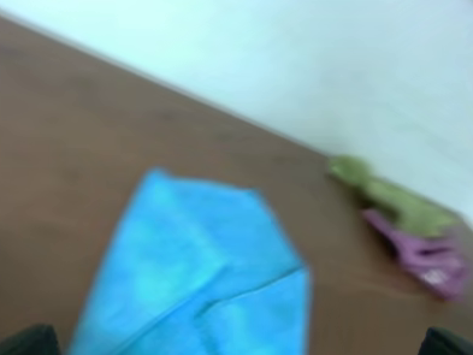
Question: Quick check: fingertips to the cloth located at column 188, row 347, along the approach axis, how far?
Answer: 14.5 cm

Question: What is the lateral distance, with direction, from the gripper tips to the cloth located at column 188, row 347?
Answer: 3.4 cm to the left

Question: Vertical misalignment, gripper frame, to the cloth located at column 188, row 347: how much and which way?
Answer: 14.9 cm down

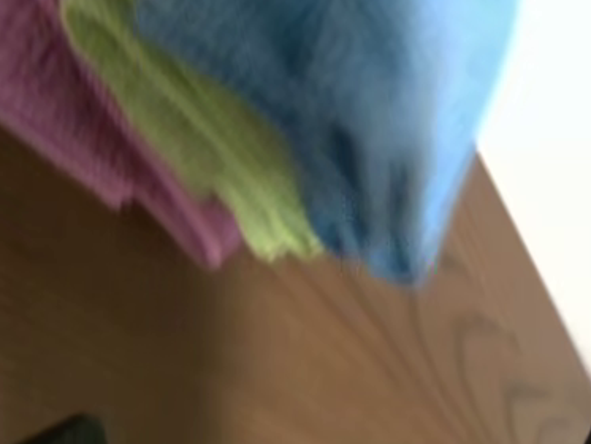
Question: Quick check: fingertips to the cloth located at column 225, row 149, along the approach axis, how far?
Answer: 6.2 cm

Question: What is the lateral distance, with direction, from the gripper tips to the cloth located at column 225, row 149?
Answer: 2.9 cm to the left

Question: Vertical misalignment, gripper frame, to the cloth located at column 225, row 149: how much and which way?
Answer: 3.9 cm up

